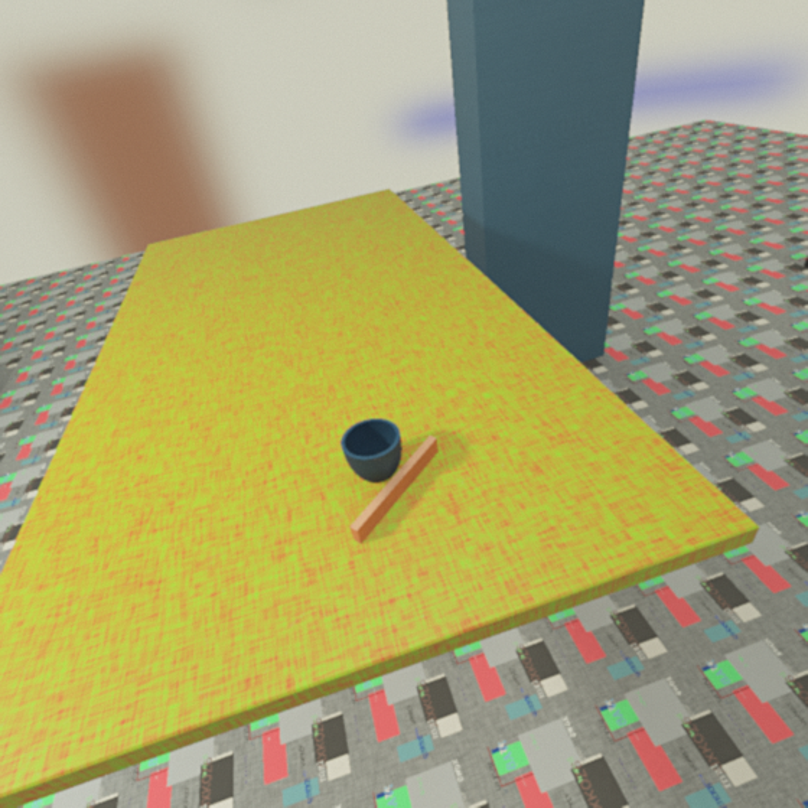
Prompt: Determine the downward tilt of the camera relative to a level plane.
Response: about 37°

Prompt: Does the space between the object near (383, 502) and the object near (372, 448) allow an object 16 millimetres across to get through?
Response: nope

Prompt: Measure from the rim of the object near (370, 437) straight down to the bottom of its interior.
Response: about 53 millimetres

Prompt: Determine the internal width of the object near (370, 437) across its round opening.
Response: about 65 millimetres

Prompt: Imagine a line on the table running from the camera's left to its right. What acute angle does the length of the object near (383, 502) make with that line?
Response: about 55°

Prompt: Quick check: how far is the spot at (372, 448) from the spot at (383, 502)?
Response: about 102 millimetres

